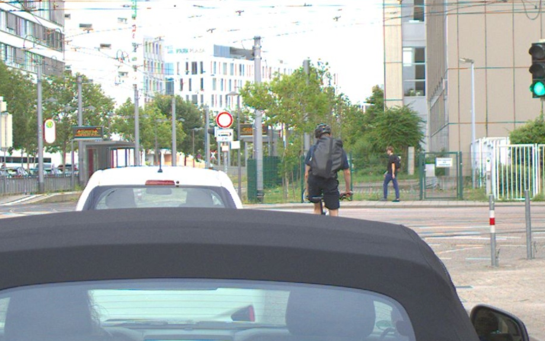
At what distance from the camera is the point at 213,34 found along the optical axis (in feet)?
231

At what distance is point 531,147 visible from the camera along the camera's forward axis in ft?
245

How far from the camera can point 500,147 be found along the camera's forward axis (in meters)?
79.6

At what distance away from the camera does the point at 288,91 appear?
253 ft

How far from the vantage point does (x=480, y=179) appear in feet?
235

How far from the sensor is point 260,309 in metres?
4.58

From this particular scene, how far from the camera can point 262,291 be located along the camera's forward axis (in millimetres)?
4570
